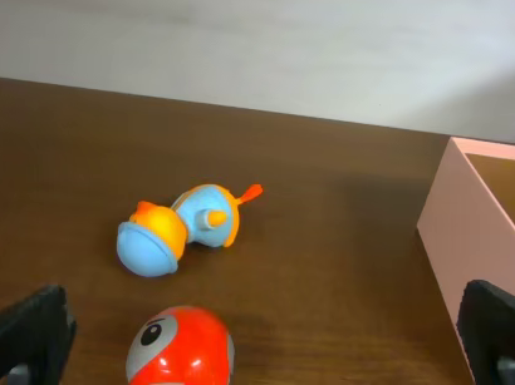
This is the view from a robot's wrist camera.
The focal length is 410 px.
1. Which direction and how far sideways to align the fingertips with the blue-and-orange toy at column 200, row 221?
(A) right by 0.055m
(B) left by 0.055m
(B)
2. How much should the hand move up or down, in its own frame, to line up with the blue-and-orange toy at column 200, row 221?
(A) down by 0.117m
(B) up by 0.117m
(A)
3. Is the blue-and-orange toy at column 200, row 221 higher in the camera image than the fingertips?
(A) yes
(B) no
(A)
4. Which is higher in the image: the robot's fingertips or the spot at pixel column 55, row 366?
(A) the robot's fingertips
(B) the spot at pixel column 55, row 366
(A)
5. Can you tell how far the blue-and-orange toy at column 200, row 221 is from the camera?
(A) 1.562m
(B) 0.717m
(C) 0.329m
(C)
